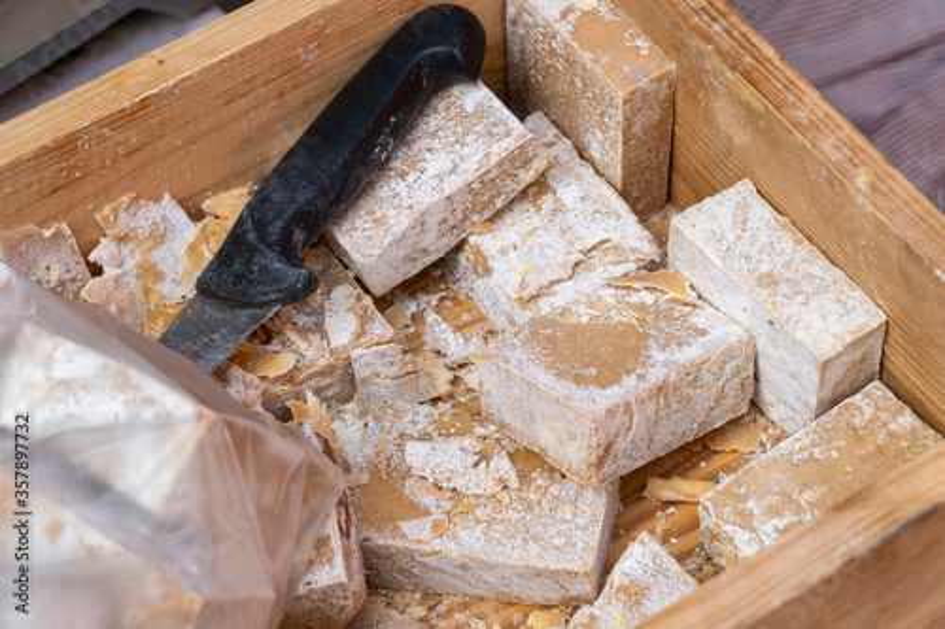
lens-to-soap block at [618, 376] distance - 56.5 cm
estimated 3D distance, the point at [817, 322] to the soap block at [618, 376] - 6.1 cm
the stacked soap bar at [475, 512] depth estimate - 57.5 cm
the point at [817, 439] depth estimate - 57.1 cm
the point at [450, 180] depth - 61.0 cm
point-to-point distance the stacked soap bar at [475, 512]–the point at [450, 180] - 10.8 cm
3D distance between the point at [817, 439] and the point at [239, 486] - 17.3 cm
